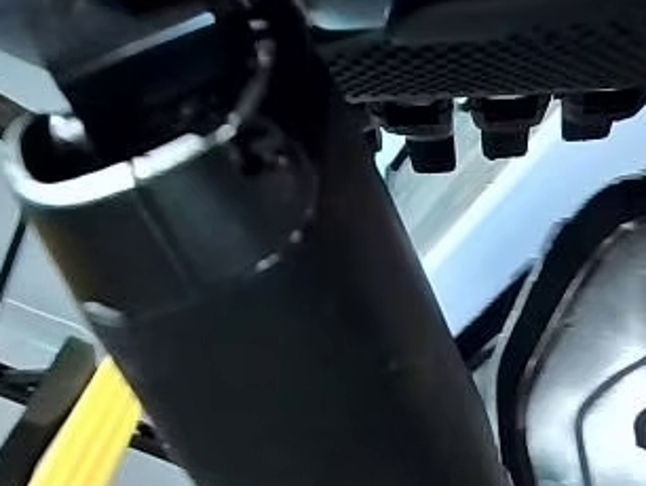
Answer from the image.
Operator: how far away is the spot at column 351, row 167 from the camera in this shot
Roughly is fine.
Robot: 67 mm from the camera.
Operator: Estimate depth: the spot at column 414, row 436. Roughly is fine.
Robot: It's roughly 73 mm from the lens.
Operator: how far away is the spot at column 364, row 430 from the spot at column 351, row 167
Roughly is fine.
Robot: Just about 29 mm.
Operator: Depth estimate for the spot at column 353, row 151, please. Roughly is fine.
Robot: The depth is 68 mm.
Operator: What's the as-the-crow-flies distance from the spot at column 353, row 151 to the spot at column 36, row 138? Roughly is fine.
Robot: My estimate is 29 mm.
